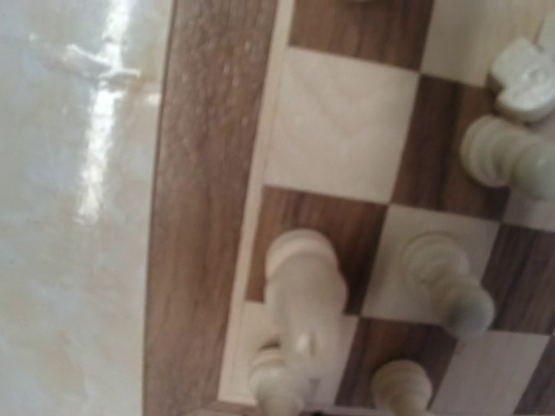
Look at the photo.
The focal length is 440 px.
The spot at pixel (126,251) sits 133 mm from the camera.
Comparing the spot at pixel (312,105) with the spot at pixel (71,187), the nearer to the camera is the spot at pixel (312,105).
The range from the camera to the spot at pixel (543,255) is 106 mm.
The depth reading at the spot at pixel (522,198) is 101 mm.
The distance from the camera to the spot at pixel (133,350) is 144 mm.
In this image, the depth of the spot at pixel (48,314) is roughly 140 mm.
